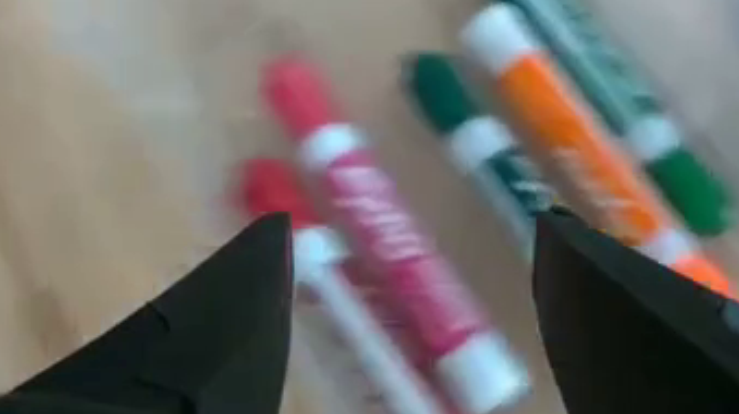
Would moving the orange marker seen at (559, 120) left or right bring it to the horizontal centre of the image?
=> Left.
The orange marker seen at (559, 120) remains still. In the picture, must the pink dry-erase marker seen at (480, 371) travel down or up to get to it?
=> Up.
Can you confirm whether the pink dry-erase marker seen at (480, 371) is wider than 5 centimetres? True or false?
=> False.
